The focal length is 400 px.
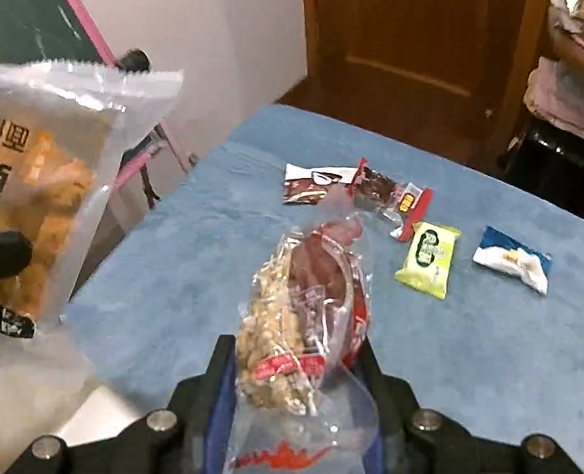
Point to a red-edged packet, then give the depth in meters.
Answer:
[386, 193], 0.402 meters

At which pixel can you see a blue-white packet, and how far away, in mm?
(512, 259), 332 mm

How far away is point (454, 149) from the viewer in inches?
57.06

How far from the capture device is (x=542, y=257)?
339mm

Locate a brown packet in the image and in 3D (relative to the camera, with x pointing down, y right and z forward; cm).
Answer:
(309, 185), at (-5.5, 1.9, 41.9)

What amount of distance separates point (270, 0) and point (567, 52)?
104.8 centimetres

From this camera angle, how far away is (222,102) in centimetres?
133.0

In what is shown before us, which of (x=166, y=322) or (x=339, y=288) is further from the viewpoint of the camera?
(x=166, y=322)

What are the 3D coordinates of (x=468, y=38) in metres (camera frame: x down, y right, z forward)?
(-0.718, 0.635, 1.181)

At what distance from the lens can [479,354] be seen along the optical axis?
0.299m

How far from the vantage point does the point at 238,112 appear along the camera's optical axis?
1427 millimetres

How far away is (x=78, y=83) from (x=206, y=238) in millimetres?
281

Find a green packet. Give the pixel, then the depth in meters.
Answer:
[429, 259], 0.347 meters

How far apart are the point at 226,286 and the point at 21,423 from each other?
0.238 metres

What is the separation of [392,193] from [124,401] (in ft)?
1.096

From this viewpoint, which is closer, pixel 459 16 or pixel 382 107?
pixel 459 16

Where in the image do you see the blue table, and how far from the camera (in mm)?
(547, 346), 293 mm

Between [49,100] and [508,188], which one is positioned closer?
[49,100]

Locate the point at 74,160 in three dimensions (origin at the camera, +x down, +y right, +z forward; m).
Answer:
(-0.030, -0.083, 0.131)

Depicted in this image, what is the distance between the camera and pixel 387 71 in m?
1.483

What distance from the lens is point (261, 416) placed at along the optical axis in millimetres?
99

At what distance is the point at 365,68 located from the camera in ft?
5.014
